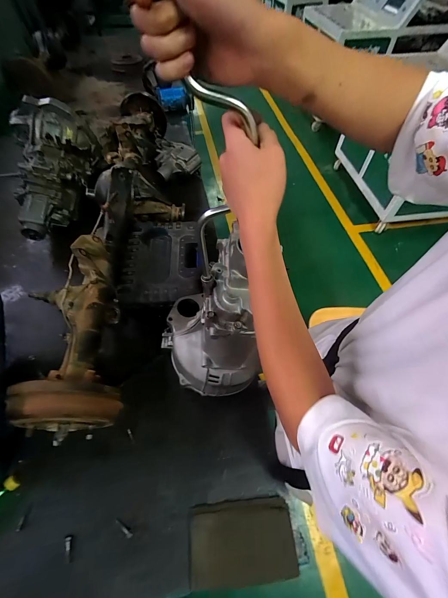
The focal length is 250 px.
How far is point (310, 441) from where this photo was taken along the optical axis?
241 millimetres

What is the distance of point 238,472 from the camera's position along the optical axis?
0.622m

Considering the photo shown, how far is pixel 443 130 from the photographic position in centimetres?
25.7

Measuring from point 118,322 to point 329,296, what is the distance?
5.703ft

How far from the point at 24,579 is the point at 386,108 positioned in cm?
102.3

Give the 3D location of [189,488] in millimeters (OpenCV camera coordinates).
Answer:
(-85, 462, 620)

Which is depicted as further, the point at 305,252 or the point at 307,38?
the point at 305,252

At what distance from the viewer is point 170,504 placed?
0.599 metres

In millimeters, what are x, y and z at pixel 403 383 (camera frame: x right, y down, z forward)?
(163, 77, 230)

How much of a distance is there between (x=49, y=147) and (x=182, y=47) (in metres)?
1.122

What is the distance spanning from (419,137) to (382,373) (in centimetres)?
26.1

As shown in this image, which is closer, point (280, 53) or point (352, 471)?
point (352, 471)

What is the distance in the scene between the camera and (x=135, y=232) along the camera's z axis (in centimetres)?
96.3

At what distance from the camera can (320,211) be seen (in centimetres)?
207.9

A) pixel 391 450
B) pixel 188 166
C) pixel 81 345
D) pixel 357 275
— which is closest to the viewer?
pixel 391 450

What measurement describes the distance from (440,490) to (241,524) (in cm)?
54.3

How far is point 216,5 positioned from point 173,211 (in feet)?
2.803

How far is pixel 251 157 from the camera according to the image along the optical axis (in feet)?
0.882

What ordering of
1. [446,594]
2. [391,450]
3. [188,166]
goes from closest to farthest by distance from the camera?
[446,594], [391,450], [188,166]

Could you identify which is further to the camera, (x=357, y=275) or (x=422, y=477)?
(x=357, y=275)

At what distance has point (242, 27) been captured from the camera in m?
0.209

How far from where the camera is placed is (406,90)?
0.287 metres

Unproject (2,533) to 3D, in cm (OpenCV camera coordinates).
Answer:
(-48.5, 51.3, 55.5)
